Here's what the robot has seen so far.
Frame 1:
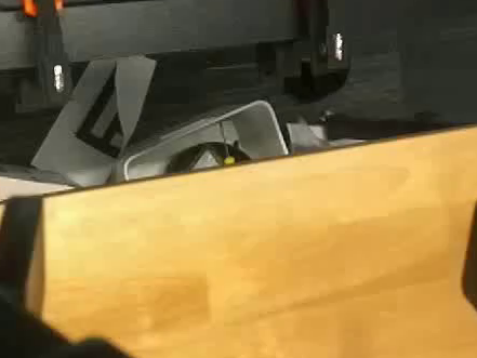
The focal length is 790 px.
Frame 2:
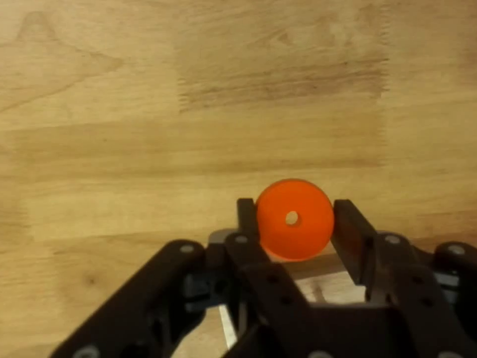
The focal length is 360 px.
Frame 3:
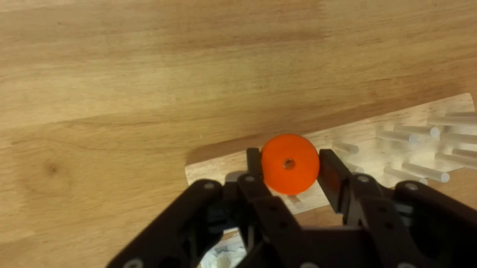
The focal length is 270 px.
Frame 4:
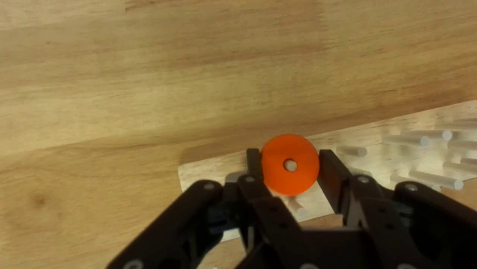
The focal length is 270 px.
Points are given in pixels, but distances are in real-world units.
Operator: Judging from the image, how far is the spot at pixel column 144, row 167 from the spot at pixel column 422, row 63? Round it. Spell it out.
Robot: eight inches
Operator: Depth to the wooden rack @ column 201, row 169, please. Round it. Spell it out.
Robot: seven inches
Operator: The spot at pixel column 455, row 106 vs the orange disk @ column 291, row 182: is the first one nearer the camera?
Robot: no
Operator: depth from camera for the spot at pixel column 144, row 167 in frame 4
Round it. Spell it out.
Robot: seven inches
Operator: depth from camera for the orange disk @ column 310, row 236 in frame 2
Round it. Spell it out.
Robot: seven inches
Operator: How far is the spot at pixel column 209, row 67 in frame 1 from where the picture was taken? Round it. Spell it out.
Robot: sixty-two inches
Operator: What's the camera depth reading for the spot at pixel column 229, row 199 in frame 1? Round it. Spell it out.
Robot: twenty-nine inches
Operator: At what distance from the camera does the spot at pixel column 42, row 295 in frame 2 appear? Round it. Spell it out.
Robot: ten inches
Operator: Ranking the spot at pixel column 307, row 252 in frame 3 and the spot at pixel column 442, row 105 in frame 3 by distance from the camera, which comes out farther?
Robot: the spot at pixel column 442, row 105 in frame 3
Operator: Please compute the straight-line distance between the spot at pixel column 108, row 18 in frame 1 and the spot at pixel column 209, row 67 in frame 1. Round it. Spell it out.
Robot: thirty-eight inches
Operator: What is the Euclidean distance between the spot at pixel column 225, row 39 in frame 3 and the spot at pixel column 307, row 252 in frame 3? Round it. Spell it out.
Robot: six inches
